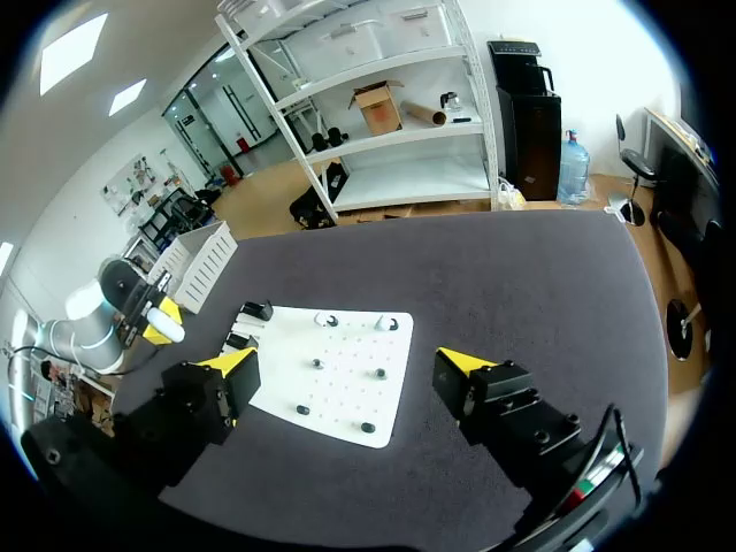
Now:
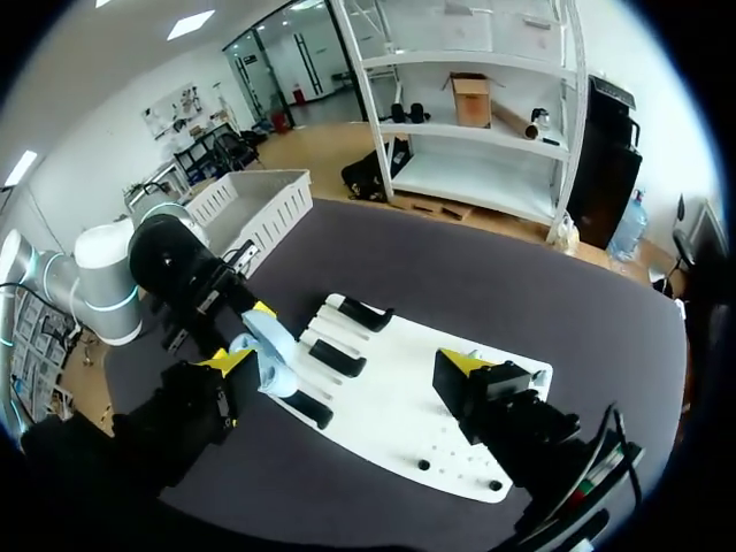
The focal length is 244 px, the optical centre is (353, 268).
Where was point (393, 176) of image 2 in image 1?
[333, 200]
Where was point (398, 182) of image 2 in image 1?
[339, 204]
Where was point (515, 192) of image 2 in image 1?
[448, 179]
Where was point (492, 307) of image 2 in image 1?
[353, 282]
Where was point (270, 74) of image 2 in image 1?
[210, 130]
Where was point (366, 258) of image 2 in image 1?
[267, 274]
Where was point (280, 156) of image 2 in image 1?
[235, 208]
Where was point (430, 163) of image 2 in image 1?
[365, 178]
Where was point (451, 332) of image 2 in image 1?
[319, 309]
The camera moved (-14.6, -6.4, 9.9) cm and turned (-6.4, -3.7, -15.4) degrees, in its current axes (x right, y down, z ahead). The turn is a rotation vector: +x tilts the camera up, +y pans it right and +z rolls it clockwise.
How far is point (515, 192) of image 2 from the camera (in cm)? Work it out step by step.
Match in image 1: (448, 179)
Lens distortion: too large to triangulate
Depth ≈ 120.3 cm
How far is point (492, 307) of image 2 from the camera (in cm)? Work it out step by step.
Match in image 1: (353, 282)
Lens distortion: too large to triangulate
Depth ≈ 25.8 cm
